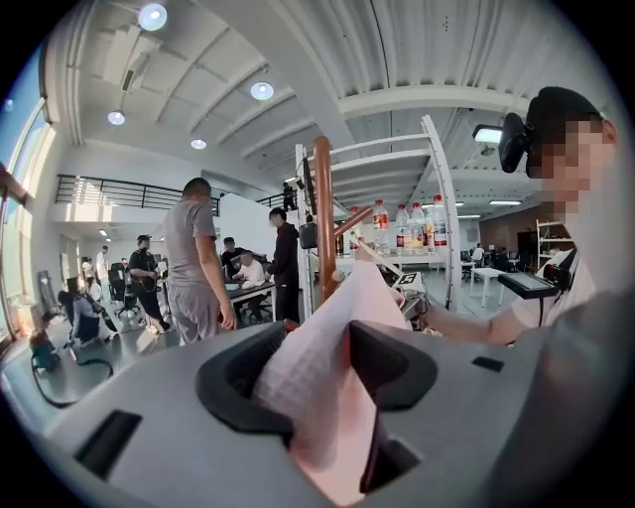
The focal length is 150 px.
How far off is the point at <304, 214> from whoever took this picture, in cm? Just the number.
68.0
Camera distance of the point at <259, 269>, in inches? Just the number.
84.3
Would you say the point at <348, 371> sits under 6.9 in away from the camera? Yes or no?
Yes.
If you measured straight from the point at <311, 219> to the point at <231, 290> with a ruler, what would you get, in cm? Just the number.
141.6
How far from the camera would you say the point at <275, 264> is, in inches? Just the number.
62.9
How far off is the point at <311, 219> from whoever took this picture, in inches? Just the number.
26.7
